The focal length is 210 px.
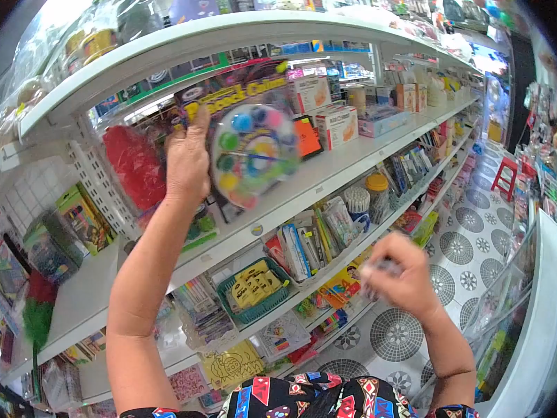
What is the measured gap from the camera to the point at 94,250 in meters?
0.433

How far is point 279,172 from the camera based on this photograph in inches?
14.74

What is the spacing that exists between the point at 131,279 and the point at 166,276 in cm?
4.8

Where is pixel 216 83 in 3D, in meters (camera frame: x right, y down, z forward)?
(-0.075, -0.158, 0.226)

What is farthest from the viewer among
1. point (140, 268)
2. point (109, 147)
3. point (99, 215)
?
point (99, 215)

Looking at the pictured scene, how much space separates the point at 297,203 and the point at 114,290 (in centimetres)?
36.4

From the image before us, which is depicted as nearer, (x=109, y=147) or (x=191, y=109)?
(x=191, y=109)

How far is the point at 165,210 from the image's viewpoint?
0.217 m

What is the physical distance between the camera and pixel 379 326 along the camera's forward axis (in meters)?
1.150

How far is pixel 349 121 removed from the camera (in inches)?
22.80

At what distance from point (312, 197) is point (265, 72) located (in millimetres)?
270

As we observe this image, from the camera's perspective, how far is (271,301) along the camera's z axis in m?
0.574

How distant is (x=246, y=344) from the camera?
789mm

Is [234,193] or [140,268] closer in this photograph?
[140,268]

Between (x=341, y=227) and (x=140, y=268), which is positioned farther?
(x=341, y=227)

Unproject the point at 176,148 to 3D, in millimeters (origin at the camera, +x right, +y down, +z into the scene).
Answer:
(-115, -71, 218)

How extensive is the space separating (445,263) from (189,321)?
74.94 inches

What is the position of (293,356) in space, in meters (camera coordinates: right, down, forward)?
(0.090, 0.787, 0.949)

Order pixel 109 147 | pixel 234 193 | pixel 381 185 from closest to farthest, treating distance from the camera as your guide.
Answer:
1. pixel 234 193
2. pixel 109 147
3. pixel 381 185

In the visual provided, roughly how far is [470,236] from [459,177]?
0.816 m

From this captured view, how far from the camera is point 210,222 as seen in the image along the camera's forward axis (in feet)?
1.242

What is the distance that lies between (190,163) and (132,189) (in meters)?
0.351

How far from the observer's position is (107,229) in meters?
0.456
